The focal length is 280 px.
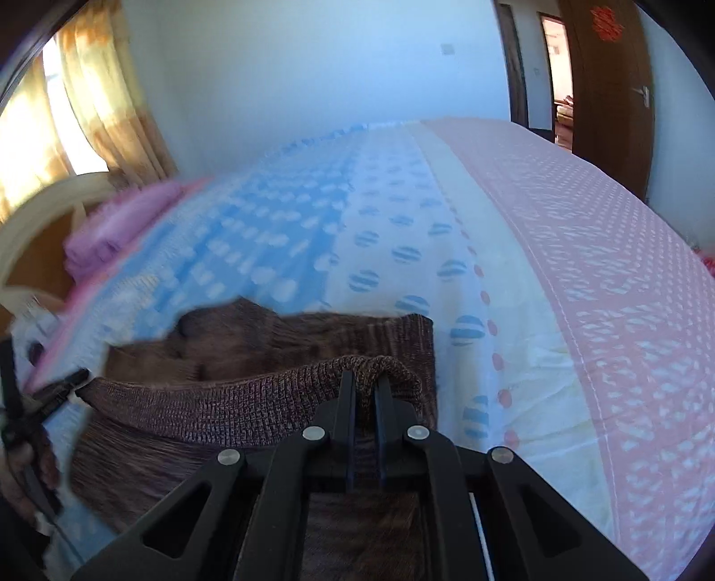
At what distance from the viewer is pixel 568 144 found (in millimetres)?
2396

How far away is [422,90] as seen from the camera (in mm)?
1439

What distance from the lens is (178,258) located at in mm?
469

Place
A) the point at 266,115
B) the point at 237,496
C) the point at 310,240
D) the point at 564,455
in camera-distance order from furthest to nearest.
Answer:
the point at 266,115
the point at 310,240
the point at 564,455
the point at 237,496

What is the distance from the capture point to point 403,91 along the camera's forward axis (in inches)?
57.28

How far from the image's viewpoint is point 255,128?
1652mm

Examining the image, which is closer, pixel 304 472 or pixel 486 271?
pixel 304 472

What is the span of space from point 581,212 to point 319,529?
0.486 m

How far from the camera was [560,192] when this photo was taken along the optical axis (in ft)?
1.127

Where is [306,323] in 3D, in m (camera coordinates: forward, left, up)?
(0.238, 0.047, -0.014)

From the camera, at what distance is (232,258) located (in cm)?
40.2

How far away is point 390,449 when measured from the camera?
0.071 meters

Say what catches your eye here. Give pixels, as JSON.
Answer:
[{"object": "wooden door", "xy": [612, 89]}]

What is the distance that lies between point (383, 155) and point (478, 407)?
0.618 m

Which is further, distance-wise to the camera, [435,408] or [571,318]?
[571,318]

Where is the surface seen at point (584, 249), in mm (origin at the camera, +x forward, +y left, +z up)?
(244, -270, 71)

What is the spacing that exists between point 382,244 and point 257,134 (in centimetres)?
203.1

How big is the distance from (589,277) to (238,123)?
7.531ft
